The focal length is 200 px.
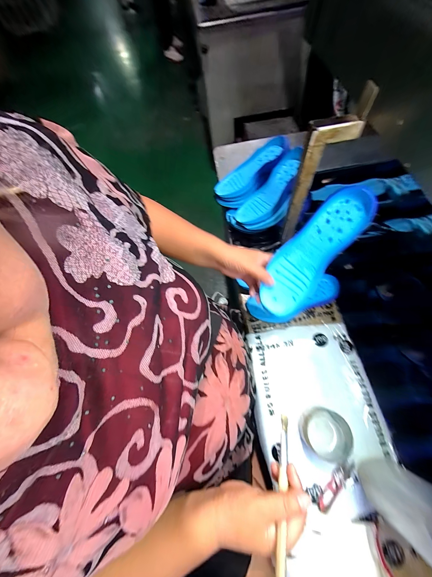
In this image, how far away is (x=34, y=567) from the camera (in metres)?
0.132

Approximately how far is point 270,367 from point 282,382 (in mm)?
40

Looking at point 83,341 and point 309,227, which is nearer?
point 83,341

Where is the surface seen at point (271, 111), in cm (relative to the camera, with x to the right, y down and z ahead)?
(38.2, -119.3, 137.0)

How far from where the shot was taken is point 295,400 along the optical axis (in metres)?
0.440

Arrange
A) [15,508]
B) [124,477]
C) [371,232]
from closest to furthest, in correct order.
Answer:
[15,508] → [124,477] → [371,232]

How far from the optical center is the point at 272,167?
0.577 meters

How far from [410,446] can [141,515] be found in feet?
1.913

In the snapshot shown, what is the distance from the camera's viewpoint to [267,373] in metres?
0.468

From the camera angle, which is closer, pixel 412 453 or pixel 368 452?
pixel 368 452

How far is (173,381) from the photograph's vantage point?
8.61 inches

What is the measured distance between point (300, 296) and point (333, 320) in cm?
21.7

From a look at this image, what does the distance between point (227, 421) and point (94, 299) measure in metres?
0.256

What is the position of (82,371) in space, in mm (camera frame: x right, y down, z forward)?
(-111, 70, 177)

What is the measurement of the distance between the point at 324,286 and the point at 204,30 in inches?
57.55

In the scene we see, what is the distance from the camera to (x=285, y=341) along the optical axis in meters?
0.494

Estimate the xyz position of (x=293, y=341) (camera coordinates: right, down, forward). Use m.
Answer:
(0.195, 0.130, 0.494)

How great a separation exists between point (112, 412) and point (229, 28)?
1633 mm

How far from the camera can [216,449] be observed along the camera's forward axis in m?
0.293

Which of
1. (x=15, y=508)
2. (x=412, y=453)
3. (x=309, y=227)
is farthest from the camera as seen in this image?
(x=412, y=453)

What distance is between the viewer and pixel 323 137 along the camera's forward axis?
1.044 feet

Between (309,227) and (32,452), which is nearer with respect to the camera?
(32,452)

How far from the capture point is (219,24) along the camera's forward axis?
1023 mm
